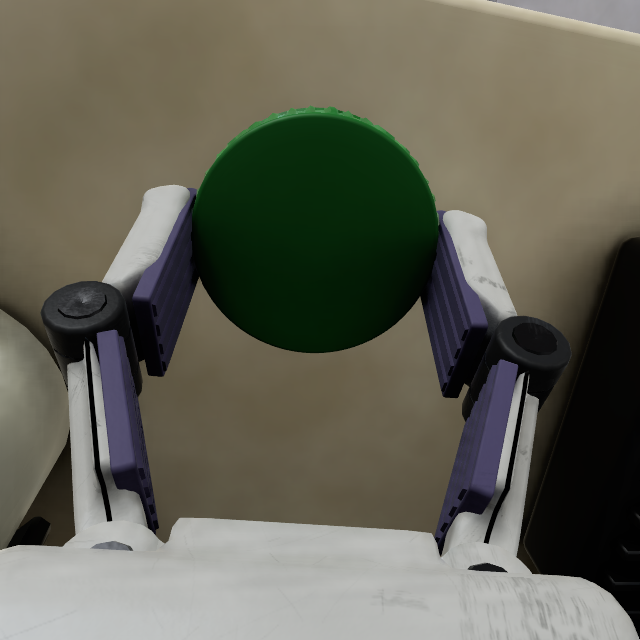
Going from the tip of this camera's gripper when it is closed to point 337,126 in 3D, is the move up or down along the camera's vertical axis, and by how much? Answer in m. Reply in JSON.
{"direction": "up", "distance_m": 0.029}

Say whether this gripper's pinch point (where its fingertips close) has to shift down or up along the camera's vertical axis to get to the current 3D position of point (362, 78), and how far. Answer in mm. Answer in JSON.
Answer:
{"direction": "up", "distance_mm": 86}

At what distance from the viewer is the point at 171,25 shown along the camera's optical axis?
204 millimetres

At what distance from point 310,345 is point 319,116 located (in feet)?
0.192

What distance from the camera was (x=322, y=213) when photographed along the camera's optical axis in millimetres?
127

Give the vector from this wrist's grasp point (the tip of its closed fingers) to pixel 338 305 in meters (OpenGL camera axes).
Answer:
(0.007, -0.011, -0.002)

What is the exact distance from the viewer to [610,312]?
0.842ft

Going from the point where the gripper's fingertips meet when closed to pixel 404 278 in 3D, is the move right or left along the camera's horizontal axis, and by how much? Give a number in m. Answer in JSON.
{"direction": "right", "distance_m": 0.024}

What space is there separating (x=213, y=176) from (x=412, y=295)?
58mm

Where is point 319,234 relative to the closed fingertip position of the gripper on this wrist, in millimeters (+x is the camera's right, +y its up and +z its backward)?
(2, 6, 6)

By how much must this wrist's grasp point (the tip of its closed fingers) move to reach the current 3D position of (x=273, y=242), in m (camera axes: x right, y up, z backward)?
(-0.010, 0.004, 0.005)

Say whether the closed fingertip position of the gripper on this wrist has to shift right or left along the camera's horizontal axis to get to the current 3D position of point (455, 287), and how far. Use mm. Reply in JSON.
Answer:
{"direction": "right", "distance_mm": 32}

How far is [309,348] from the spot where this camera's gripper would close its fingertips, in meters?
0.024

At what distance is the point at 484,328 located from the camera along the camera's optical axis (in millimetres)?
106

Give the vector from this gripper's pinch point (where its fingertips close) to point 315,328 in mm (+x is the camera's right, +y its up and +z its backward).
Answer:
(1, -17, -5)

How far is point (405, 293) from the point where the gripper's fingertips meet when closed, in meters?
0.025

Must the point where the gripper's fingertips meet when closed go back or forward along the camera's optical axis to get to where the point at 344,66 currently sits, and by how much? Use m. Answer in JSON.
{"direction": "forward", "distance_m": 0.080}

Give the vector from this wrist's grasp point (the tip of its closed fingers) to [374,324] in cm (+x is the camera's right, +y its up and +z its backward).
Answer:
(1.6, -1.6, -0.5)

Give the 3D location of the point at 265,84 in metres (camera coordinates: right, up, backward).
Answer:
(-0.022, 0.097, -0.215)

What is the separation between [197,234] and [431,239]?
5.8 cm
